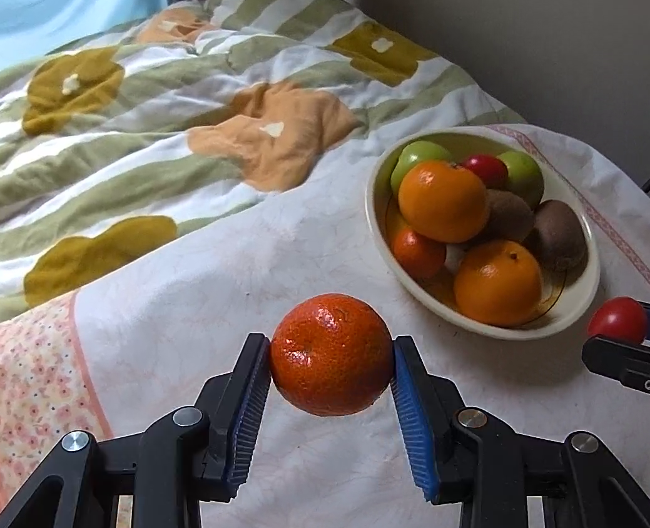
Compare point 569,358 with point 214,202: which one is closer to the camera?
Point 569,358
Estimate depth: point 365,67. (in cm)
73.5 cm
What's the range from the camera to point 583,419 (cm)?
21.5 cm
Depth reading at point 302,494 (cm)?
19.1 cm
